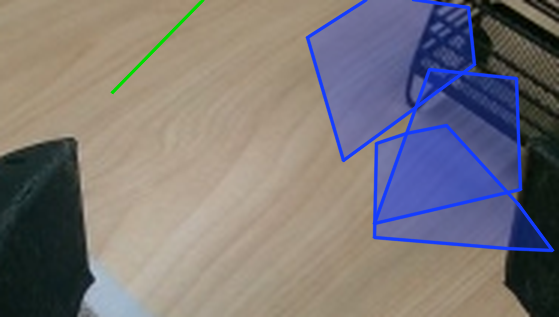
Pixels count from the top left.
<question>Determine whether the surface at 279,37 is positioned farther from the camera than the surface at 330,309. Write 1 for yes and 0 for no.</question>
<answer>1</answer>
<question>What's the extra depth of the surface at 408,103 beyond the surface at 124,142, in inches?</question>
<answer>1.8</answer>
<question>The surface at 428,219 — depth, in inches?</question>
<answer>11.7</answer>
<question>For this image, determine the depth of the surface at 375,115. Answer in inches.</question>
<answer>13.3</answer>
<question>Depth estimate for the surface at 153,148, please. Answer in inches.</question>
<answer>11.8</answer>
